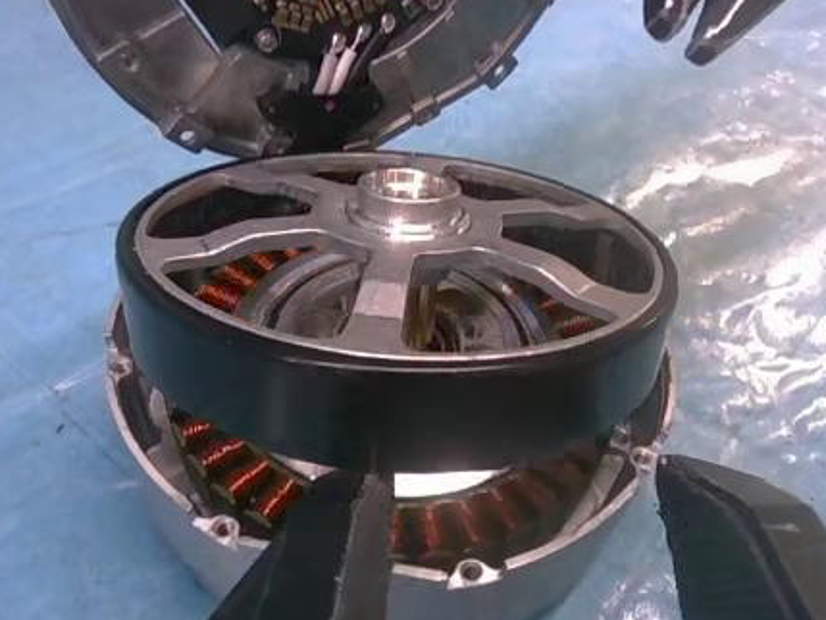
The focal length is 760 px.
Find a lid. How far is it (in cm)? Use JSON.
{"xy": [255, 51], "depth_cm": 12.4}
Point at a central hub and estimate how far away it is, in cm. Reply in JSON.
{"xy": [409, 205], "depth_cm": 12.1}
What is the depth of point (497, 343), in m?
0.116
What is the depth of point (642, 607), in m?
0.134
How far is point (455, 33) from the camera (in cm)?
13.2
